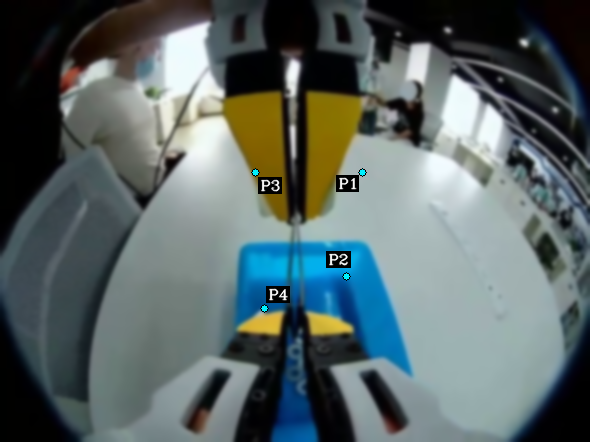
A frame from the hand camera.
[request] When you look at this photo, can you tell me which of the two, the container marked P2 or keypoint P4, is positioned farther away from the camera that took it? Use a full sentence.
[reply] Of the container marked P2 and keypoint P4, the more remote from the camera is the container marked P2.
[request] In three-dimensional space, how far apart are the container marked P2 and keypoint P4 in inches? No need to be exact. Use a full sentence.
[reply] The distance of the container marked P2 from keypoint P4 is about 4 inches.
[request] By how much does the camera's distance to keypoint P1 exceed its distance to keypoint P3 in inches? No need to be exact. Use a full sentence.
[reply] The extra depth of keypoint P1 over keypoint P3 is 14 inches.
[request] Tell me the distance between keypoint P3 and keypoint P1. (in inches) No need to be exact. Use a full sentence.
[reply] The 3D distance between keypoint P3 and keypoint P1 comes to 16 inches.
